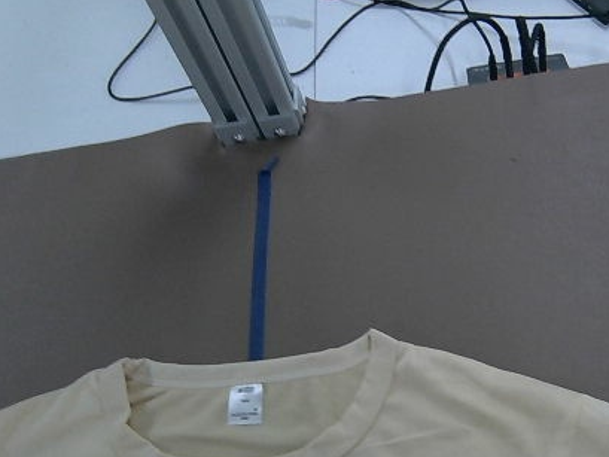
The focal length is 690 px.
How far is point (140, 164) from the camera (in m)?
0.545
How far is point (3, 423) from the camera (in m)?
0.446
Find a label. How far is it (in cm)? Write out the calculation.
Position in the image: (244, 404)
Endpoints: (245, 386), (245, 424)
Span in pixels = 424 - 386 = 38 px
Actual span: about 2.4 cm
Distance from the camera = focal length * actual span / span in pixels = 690 * 2.4 / 38 = 43.6 cm
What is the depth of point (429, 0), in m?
0.747
